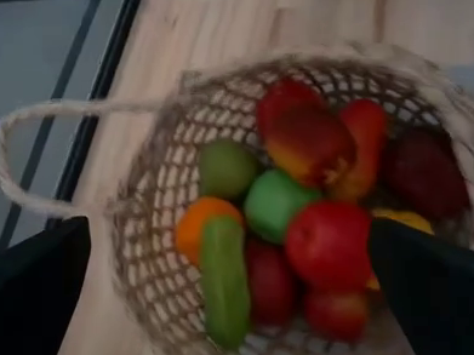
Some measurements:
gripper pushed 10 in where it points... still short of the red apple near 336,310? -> No
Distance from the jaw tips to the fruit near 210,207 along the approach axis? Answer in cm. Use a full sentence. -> Looking down the gripper's axis, the fingertips are behind the fruit near 210,207 by 27.8 cm.
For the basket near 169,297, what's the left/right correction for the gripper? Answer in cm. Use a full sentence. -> The horizontal offset in the image from the tool tip to the basket near 169,297 is 4.2 cm to the left.
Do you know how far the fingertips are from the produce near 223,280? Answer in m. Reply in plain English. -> Straight-line range from the fingertips to the produce near 223,280: 0.265 m.
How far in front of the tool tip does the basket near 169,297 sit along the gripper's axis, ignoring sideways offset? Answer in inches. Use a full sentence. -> To be level with the basket near 169,297, the gripper must still advance 8.7 in.
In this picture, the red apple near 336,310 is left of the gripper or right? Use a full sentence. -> To center on the red apple near 336,310, the arm must translate right.
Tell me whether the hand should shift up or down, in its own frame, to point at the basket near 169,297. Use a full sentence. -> To aim directly at the basket near 169,297, the end effector must shift, in its own frame, down.
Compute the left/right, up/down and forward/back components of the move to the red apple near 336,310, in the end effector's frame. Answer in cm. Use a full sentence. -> The hand-frame displacement from the fingertips to the red apple near 336,310 is 11.2 cm to the right, 18.6 cm down and 19.4 cm forward.
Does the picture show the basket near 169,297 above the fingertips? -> No.
